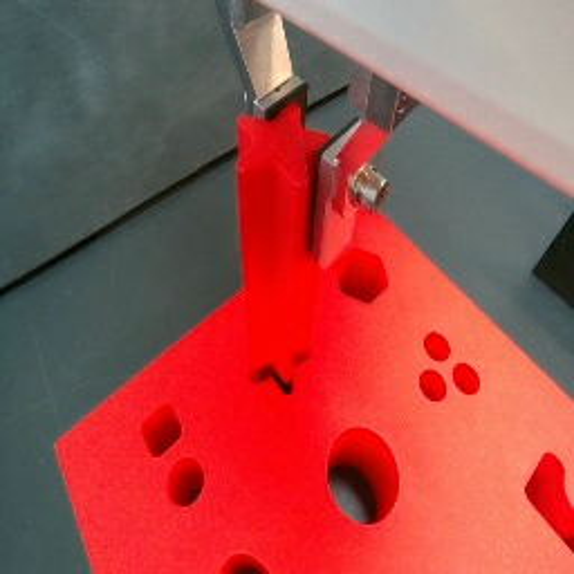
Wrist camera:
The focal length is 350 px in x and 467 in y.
depth offset pixel (81,90) relative to pixel (409,54) (centimetres) = 22
pixel (451,205) camera distance (centimetres) = 34
d(pixel (131,167), pixel (81,90)) (centimetres) = 6
camera depth of pixel (348,270) (centimetres) = 25
pixel (191,39) rearward offset from pixel (552,386) (centimetres) = 13
distance from camera to pixel (131,167) (centimetres) = 32
